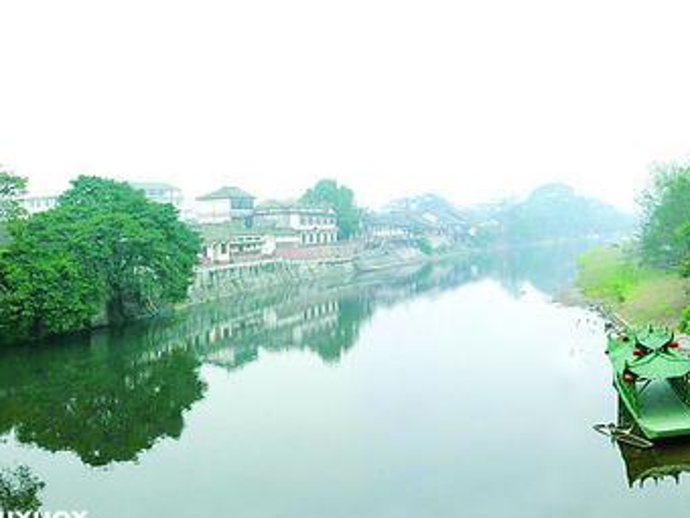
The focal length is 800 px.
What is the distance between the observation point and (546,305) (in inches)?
2045

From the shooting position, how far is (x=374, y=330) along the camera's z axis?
147ft

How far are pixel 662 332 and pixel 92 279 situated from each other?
30.3 m

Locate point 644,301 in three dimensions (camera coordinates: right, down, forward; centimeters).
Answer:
(1739, 250, 4458)

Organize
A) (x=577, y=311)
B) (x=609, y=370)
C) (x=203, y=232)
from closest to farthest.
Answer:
(x=609, y=370) < (x=577, y=311) < (x=203, y=232)

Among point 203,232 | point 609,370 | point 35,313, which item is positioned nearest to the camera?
point 609,370

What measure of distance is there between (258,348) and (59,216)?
13502 mm

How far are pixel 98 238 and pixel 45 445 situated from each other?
21.1 m

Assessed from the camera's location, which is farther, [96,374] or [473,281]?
[473,281]

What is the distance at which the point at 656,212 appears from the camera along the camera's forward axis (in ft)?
185

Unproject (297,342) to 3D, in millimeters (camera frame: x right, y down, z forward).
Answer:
(-2210, 4228, 41928)

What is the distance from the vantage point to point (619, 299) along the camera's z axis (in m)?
46.8

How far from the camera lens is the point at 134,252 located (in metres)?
46.9

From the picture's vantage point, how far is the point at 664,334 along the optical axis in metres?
23.1

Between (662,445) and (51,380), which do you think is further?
(51,380)

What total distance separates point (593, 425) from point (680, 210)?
35.9 meters

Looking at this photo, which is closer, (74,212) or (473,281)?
(74,212)

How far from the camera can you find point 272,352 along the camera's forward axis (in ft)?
129

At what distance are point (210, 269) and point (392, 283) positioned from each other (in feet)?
54.8

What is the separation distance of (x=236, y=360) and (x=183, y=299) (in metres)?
15.6

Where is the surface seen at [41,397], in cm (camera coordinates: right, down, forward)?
(-1054, 491, 3096)

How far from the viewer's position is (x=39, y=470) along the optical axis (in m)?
22.8

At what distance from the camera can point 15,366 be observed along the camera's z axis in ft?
120
